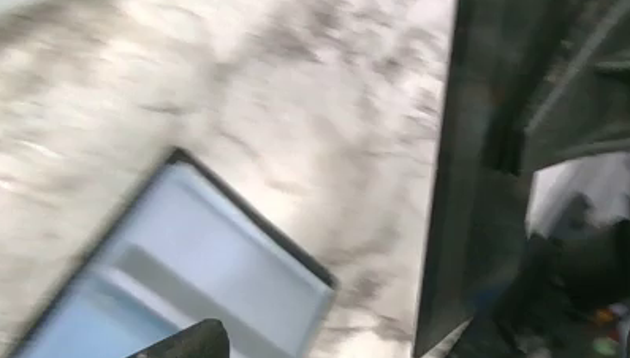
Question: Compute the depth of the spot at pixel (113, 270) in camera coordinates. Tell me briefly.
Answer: 283 mm, roughly.

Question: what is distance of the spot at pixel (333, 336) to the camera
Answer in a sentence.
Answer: I'd say 350 mm.

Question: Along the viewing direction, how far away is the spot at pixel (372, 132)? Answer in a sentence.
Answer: Its depth is about 434 mm.

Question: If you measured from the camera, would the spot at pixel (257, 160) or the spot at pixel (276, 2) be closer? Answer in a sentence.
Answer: That would be the spot at pixel (257, 160).

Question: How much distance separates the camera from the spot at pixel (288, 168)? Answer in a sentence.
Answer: I'd estimate 377 mm.

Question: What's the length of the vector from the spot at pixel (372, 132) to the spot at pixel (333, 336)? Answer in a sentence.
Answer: That's roughly 140 mm.

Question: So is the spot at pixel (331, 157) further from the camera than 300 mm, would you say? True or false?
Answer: true

